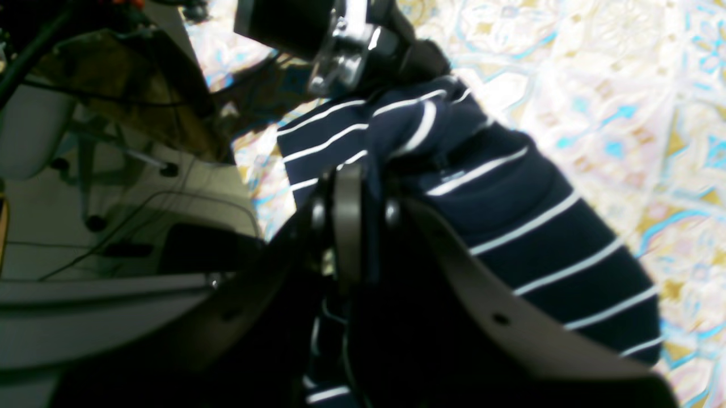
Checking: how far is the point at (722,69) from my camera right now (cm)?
22.3 cm.
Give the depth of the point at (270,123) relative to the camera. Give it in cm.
31.0 cm.
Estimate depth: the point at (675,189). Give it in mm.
219 mm.
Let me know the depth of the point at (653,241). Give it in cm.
21.7 cm.
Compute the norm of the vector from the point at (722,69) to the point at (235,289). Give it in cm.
35.2 cm.
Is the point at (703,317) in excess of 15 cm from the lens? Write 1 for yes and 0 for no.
1
